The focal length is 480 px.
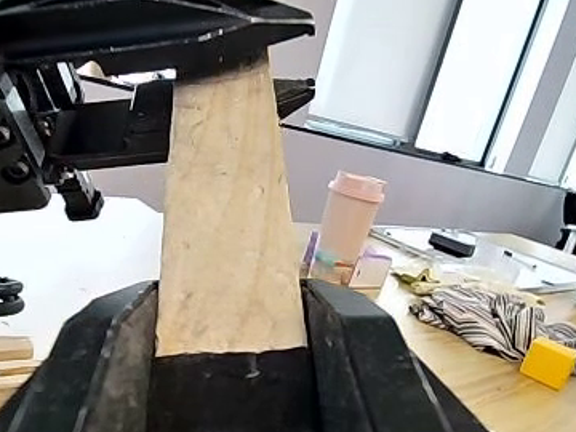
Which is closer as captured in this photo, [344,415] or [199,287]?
[344,415]

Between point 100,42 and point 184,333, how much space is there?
96mm

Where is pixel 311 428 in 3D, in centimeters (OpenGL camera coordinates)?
(0.4, -3.4, -7.7)

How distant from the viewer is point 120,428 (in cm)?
6.3

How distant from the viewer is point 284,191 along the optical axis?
12.1 centimetres

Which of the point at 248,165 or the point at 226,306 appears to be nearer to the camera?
the point at 226,306

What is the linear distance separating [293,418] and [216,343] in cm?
2.0

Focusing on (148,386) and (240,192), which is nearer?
(148,386)

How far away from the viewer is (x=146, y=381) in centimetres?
7.9

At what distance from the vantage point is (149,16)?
0.142 metres

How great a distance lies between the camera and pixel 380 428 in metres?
0.057

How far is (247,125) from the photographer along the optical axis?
0.134 m

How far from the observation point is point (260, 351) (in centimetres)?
8.6

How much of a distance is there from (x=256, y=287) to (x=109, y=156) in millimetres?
102

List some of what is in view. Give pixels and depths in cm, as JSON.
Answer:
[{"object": "black cap", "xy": [229, 431], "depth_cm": 7.6}]

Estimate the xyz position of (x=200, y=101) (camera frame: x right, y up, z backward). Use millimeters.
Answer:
(-24, 31, -138)

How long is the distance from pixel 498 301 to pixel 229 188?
2.424 feet

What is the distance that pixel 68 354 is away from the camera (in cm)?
6.3
